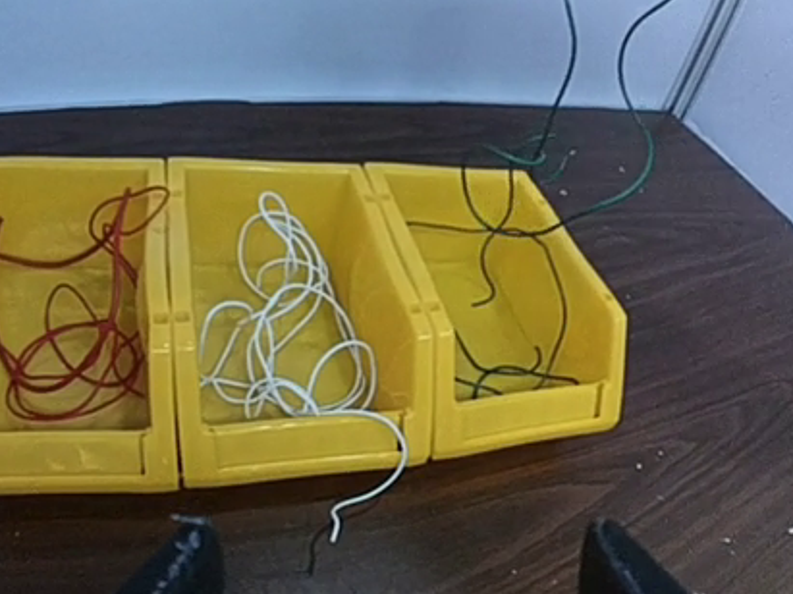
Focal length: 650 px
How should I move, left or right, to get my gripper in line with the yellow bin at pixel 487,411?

Right

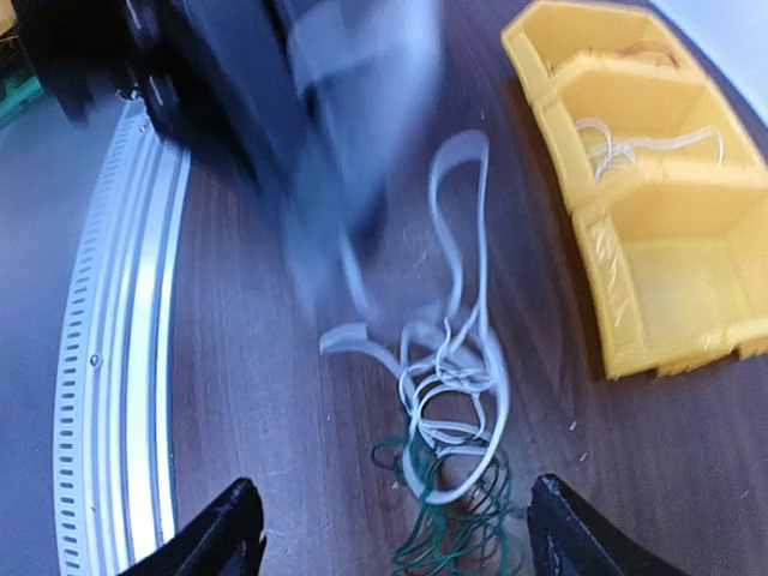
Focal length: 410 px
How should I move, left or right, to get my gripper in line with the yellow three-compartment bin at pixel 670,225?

Right

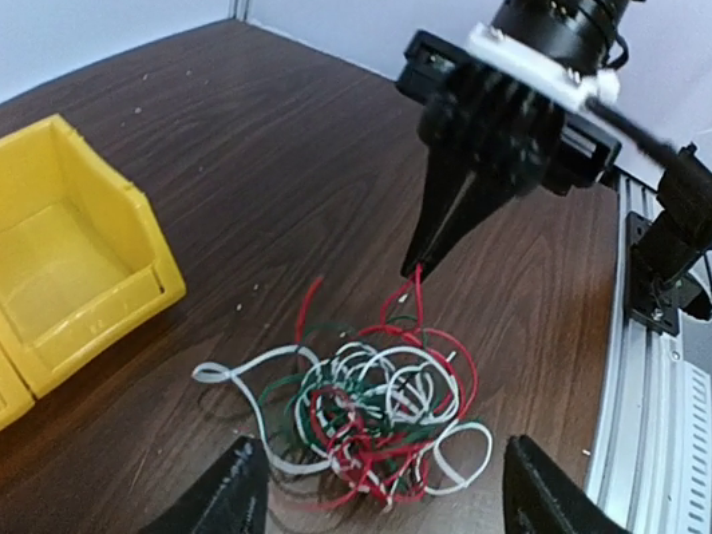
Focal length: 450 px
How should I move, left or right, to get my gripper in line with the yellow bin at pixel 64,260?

Left

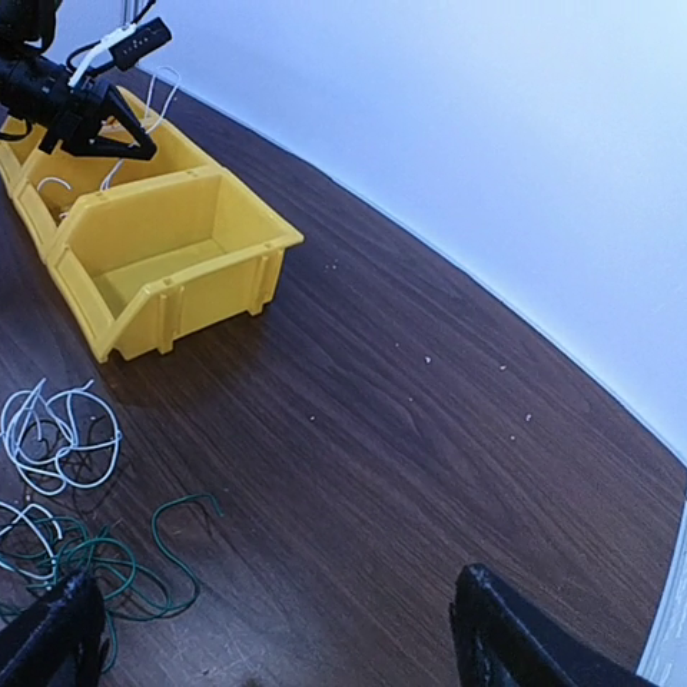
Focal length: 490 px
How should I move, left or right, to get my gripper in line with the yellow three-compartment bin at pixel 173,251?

Left

